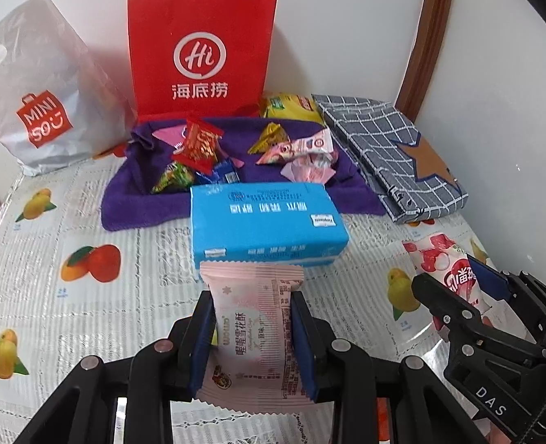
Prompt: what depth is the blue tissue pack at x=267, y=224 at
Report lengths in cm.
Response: Looks like 23.4 cm.

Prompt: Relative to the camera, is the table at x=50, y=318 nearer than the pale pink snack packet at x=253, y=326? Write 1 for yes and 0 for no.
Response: 0

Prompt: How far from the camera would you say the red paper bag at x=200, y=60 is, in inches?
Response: The red paper bag at x=200, y=60 sits about 13.0 in away.

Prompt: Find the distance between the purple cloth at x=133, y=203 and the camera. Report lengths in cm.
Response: Somewhere near 25.5 cm.

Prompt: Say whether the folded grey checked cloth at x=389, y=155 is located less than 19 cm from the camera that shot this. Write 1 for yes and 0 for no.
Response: 0

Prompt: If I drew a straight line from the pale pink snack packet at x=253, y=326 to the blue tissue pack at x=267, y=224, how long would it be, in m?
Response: Best guess: 0.143 m.

